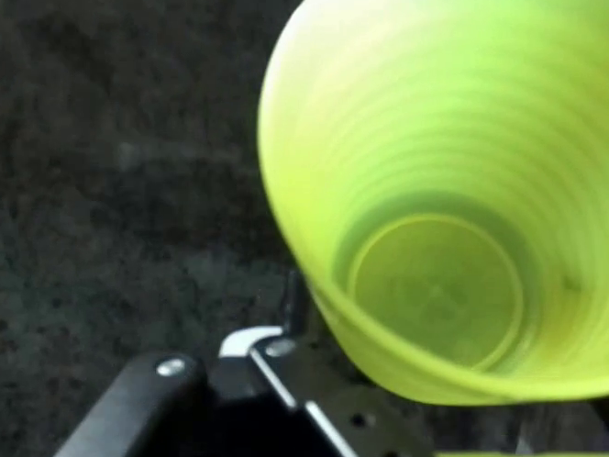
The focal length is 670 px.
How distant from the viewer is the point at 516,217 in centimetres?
15.4

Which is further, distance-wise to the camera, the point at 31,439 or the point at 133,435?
the point at 31,439

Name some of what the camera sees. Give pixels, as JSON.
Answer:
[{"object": "green cup", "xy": [530, 155]}]

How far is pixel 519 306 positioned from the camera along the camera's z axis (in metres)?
0.16

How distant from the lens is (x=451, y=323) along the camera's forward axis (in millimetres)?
162

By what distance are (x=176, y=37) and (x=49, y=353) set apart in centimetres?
11.2

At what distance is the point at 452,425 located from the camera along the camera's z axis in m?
0.23

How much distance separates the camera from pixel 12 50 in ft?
0.73

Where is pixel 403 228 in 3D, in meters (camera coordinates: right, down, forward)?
(0.025, 0.000, 0.169)

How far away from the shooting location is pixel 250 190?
0.22 metres

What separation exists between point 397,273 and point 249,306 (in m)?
0.07

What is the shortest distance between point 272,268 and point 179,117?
5.9cm

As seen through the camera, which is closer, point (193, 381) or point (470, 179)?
point (193, 381)

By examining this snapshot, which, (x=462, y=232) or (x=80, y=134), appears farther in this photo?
(x=80, y=134)

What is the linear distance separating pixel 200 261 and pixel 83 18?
3.46 inches

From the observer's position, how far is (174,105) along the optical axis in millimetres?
223

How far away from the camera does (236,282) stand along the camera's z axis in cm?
22.4

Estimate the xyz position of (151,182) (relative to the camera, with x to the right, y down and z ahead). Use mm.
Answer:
(-50, -15, 223)
